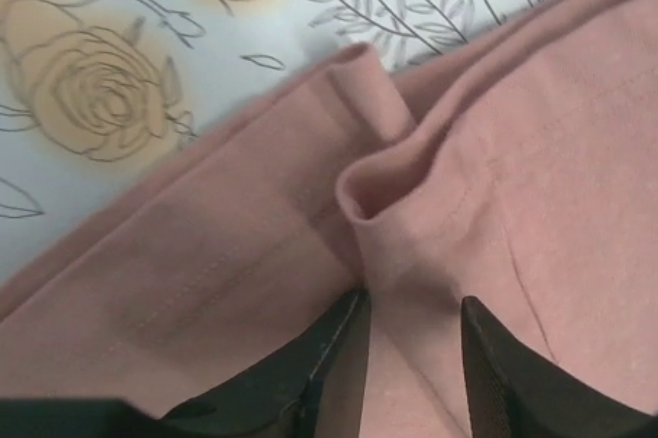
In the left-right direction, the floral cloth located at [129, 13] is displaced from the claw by 6 centimetres left.
